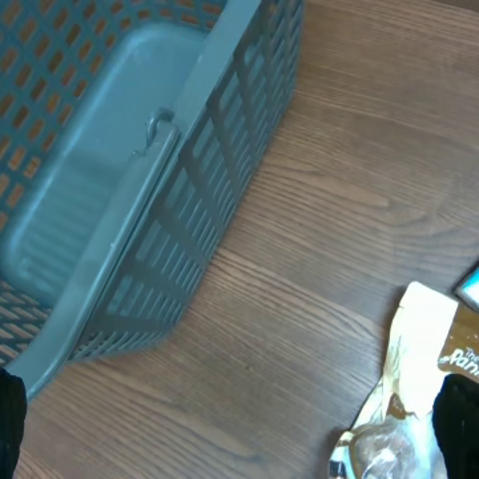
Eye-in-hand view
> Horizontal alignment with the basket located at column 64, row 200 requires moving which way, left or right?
left
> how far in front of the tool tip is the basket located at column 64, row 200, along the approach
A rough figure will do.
39 cm
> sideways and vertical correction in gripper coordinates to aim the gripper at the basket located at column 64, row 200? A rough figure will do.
18 cm left, 10 cm down
